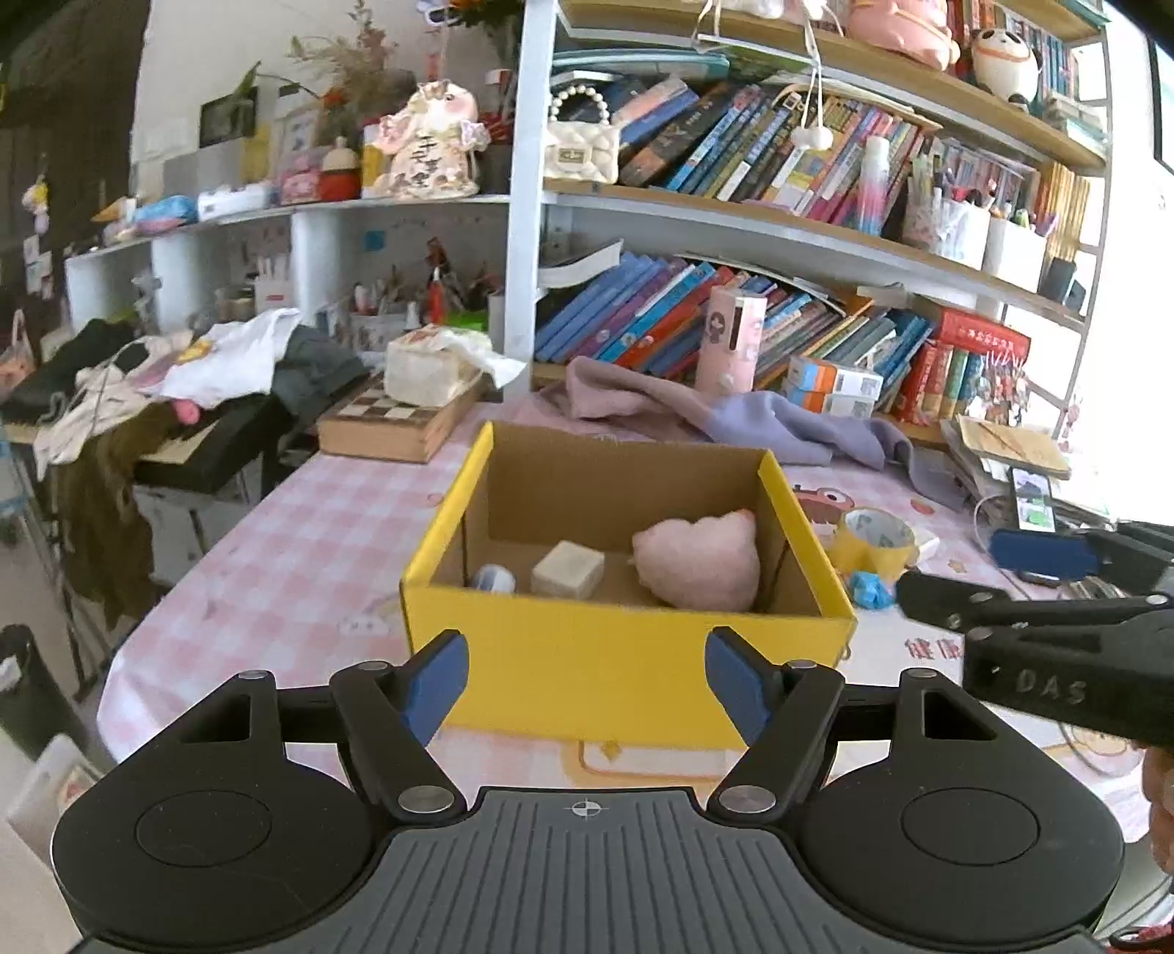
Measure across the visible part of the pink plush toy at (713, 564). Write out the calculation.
Real size ≈ 9.6 cm
Opposite edges: (637, 573), (759, 559)
Size in pixels = √((759 − 637)² + (573 − 559)²) = 123 px
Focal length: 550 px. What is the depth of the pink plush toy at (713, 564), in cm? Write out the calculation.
Distance = focal length × real size ÷ size in pixels = 550 × 9.6 ÷ 123 = 42.9 cm
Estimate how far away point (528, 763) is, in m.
0.300
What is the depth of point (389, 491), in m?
0.546
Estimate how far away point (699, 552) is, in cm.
40.0
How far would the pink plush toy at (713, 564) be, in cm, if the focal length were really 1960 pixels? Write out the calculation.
Distance = focal length × real size ÷ size in pixels = 1960 × 9.6 ÷ 123 = 153.0 cm
